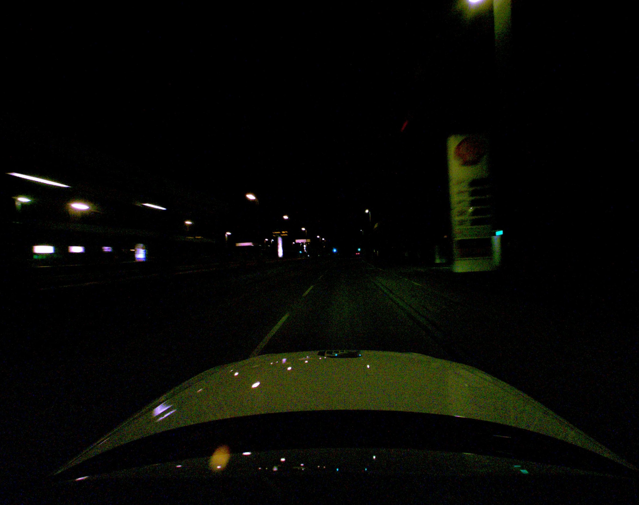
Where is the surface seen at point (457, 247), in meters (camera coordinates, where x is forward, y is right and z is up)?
(10.86, 5.88, 0.21)

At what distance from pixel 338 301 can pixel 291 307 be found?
151 centimetres

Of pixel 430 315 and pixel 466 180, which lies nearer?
pixel 430 315

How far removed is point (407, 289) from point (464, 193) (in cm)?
523

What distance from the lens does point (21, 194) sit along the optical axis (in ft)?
14.9

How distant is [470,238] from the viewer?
10808 millimetres

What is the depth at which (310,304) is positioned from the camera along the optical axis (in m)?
7.92

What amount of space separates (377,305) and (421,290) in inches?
87.7

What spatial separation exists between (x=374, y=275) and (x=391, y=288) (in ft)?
18.6

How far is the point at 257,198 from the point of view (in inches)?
647

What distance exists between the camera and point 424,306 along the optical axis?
628cm

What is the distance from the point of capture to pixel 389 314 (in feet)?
20.5

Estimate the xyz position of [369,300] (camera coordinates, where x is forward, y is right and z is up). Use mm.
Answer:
(8194, 1578, -1483)

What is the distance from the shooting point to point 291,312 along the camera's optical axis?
6.91 metres

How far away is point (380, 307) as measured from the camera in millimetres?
7144

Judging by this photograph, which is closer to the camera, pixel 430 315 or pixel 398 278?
pixel 430 315

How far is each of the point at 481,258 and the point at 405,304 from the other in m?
6.24

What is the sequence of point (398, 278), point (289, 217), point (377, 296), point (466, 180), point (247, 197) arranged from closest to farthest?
point (377, 296), point (466, 180), point (398, 278), point (247, 197), point (289, 217)

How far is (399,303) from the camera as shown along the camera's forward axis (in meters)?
7.09

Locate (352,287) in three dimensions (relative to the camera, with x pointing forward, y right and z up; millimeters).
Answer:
(11285, 1425, -1505)

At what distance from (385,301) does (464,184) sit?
6660 millimetres

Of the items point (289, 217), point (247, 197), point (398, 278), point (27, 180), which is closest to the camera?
point (27, 180)
